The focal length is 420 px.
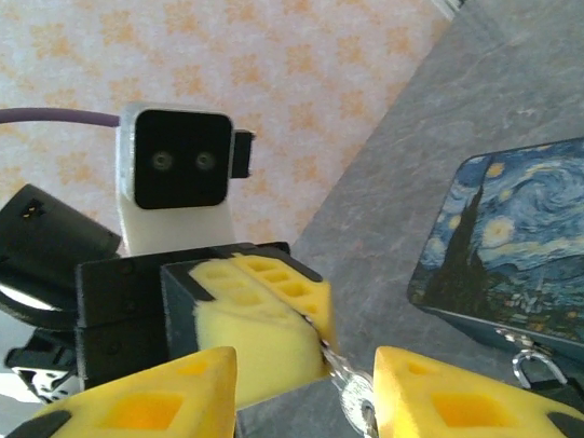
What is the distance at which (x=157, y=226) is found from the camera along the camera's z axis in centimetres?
18.2

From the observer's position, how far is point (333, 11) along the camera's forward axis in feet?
2.296

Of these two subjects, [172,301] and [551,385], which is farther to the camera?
[551,385]

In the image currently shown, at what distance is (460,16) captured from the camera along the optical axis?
2.166ft

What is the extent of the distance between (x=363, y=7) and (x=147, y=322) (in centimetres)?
70.0

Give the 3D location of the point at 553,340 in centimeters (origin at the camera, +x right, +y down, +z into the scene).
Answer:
(13.2, 6.1, 20.8)

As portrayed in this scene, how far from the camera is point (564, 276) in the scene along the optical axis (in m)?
0.216

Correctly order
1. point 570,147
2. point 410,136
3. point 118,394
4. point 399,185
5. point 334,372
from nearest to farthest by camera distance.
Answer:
point 118,394
point 334,372
point 570,147
point 399,185
point 410,136

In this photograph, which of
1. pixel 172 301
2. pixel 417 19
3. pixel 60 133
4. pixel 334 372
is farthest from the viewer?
pixel 417 19

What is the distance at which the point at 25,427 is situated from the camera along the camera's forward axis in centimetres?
6.2

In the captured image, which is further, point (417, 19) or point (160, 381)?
point (417, 19)

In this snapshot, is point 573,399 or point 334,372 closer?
point 334,372

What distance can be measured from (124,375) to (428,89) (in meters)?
0.581

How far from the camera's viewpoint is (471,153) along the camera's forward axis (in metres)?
0.455

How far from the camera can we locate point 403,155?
1.870ft

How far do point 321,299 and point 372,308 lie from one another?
325mm

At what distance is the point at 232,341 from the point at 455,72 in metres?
0.567

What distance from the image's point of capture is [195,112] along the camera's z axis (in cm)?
17.3

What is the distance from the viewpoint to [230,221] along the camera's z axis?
0.199 m

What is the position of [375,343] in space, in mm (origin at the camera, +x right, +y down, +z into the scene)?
(83, 123, 418)

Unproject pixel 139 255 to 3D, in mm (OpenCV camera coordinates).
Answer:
(-64, 15, 180)

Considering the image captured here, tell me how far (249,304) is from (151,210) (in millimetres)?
70

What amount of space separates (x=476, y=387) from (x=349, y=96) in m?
0.721
